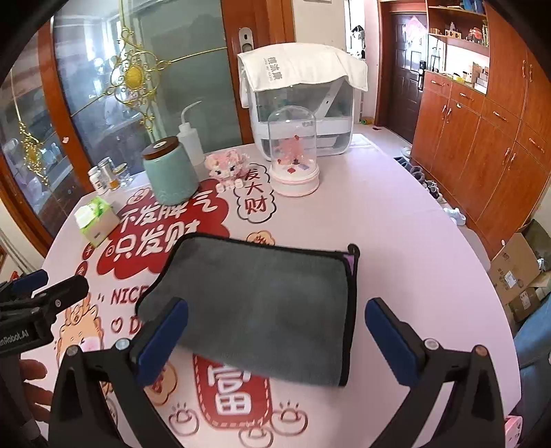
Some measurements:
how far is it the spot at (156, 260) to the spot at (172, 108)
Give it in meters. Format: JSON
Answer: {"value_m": 0.50}
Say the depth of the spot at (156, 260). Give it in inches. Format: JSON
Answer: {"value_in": 14}
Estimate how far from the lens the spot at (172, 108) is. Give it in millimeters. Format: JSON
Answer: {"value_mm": 517}
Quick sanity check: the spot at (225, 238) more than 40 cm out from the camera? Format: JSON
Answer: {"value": false}
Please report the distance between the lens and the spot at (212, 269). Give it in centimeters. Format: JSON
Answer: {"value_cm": 31}
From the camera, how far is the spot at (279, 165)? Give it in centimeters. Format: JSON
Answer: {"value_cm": 40}
